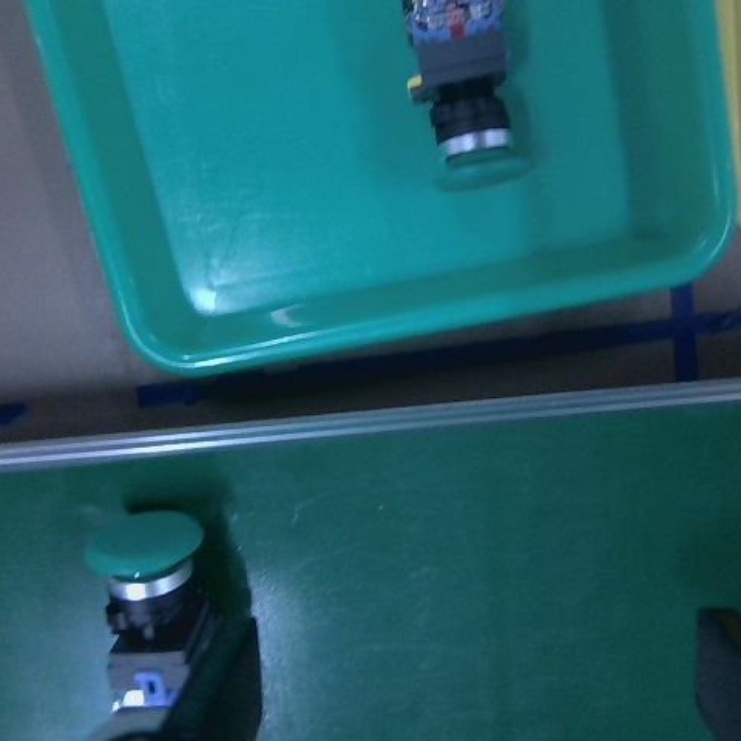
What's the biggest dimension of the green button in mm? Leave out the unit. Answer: 41
